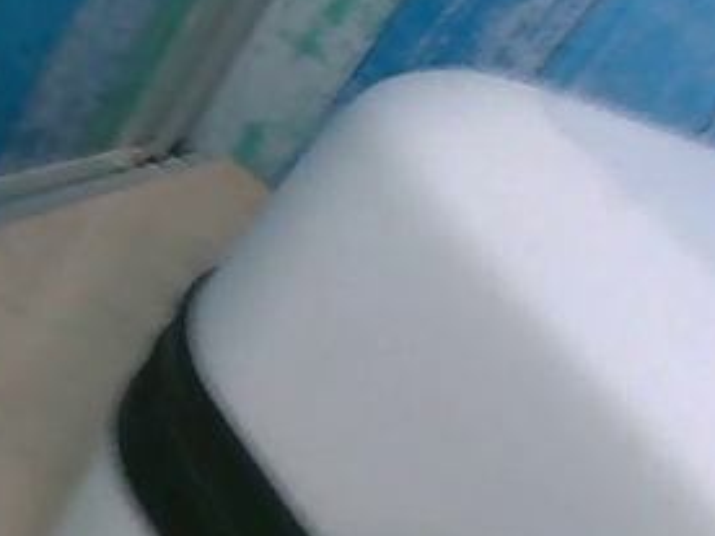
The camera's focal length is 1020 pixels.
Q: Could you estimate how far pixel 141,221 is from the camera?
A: 21.1 inches
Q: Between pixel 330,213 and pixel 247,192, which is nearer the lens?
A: Pixel 330,213
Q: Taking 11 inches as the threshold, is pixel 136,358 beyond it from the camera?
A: Yes
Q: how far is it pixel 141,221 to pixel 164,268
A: 1.5 inches
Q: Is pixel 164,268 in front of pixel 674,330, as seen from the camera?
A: No
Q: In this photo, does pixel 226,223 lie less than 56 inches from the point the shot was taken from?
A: Yes
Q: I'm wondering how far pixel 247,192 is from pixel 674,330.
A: 18.4 inches
